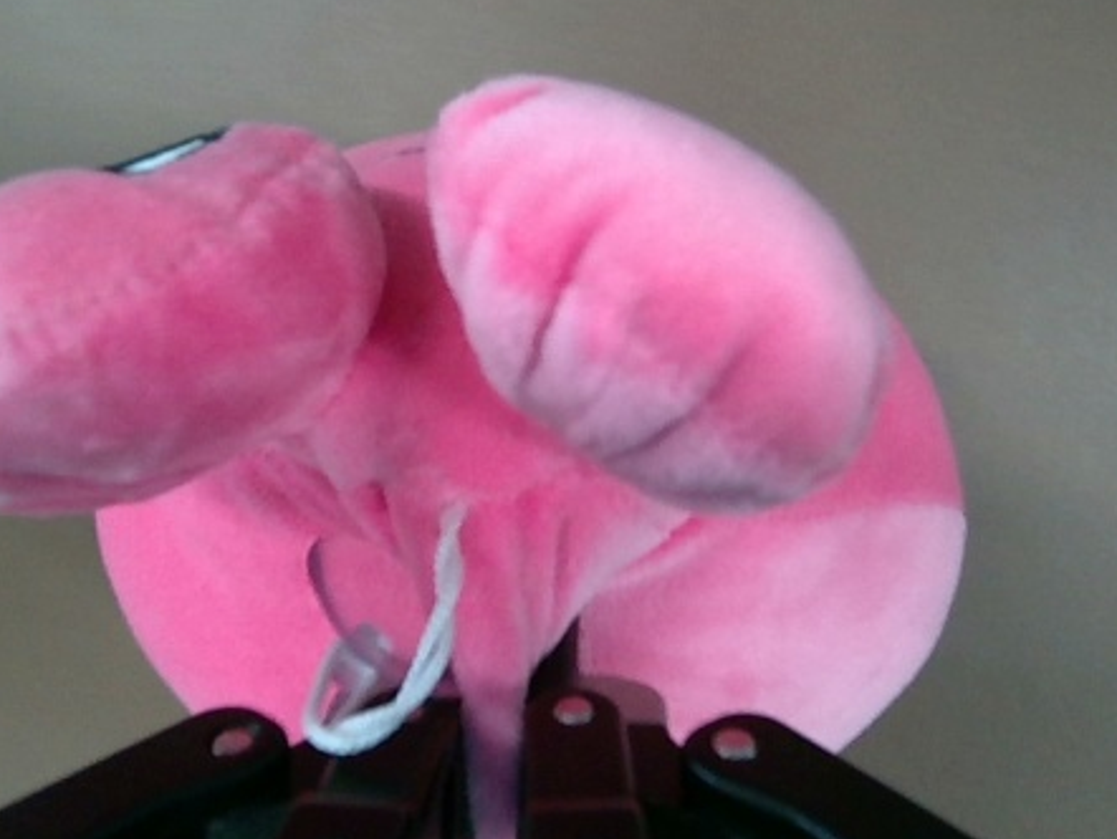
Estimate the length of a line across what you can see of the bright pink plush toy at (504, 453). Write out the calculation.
Real size ≈ 14.8 cm
Edges: (134, 161), (856, 732)
Size in the image = sqrt((856 - 134)^2 + (732 - 161)^2) = 921 px
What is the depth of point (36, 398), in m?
0.11
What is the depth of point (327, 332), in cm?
12.9
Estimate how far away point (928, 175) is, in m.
0.30
